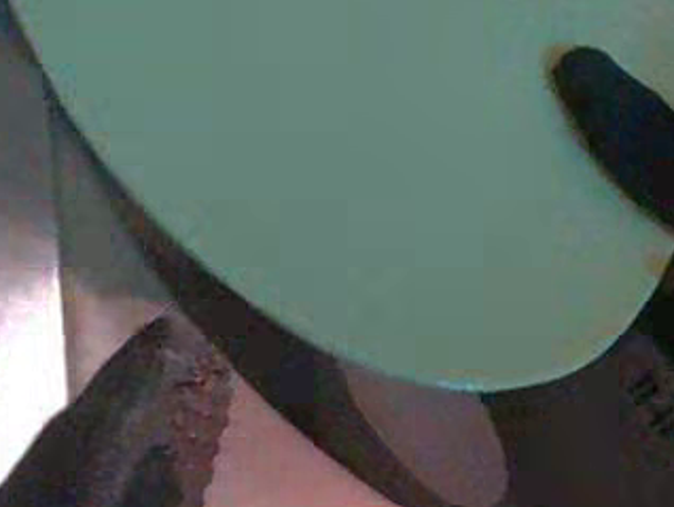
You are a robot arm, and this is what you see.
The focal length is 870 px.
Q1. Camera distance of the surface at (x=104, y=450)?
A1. 7 centimetres

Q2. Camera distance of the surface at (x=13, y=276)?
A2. 15 centimetres

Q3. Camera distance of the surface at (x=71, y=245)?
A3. 17 centimetres

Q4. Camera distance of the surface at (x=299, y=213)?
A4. 19 centimetres

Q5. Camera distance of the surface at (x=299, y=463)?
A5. 18 centimetres

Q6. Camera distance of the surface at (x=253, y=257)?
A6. 18 centimetres

